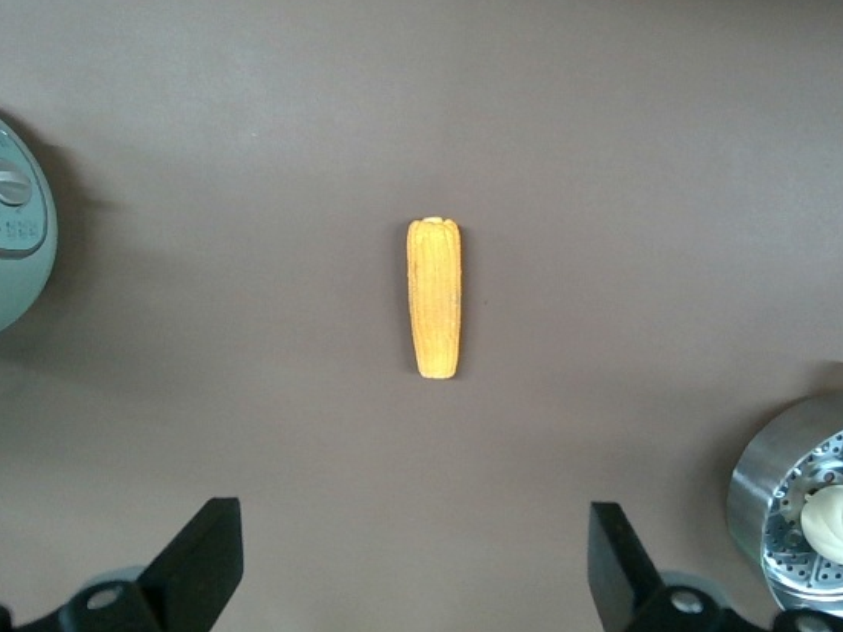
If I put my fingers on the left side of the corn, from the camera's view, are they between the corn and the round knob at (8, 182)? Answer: yes
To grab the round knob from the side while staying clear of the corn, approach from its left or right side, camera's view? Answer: left
